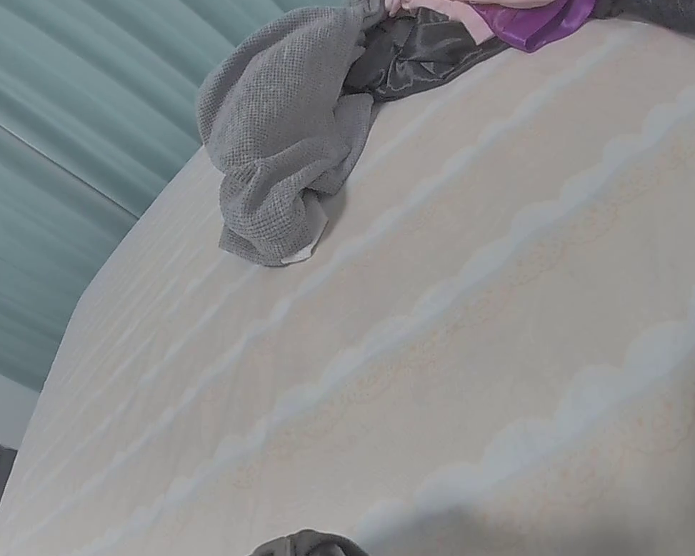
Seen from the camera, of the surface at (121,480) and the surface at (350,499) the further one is the surface at (121,480).
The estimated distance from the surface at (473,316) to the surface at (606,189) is 3.2in.
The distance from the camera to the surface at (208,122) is 12.4in.
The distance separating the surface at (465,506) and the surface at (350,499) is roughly 1.9in.
